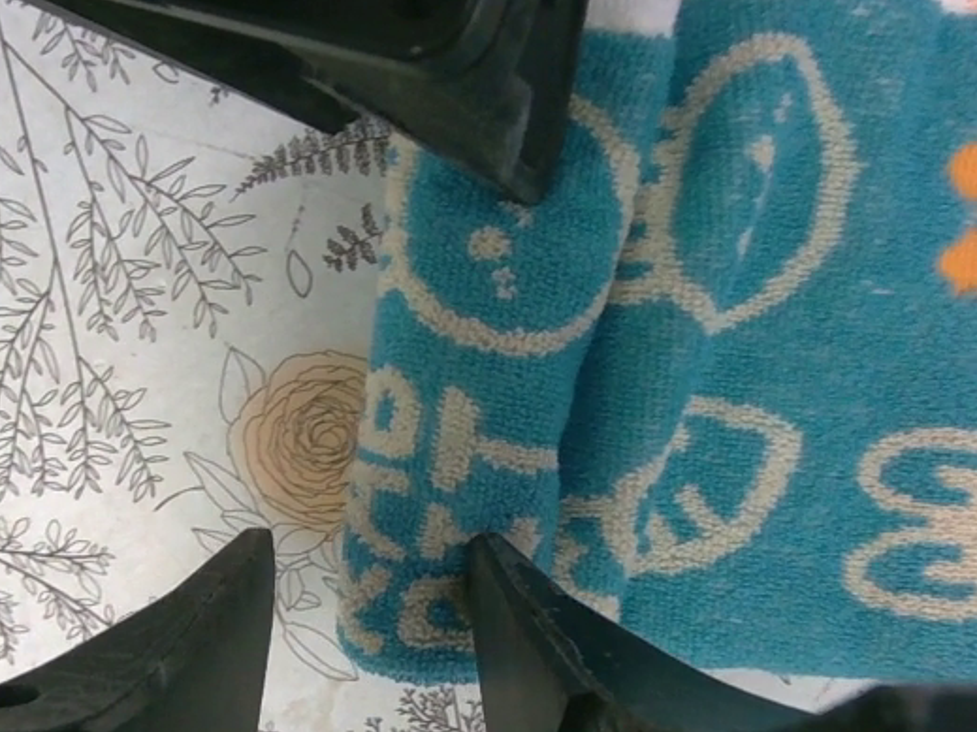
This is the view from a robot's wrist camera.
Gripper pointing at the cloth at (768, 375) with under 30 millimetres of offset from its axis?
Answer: Nope
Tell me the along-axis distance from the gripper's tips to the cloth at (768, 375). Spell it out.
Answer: Twenty-eight millimetres
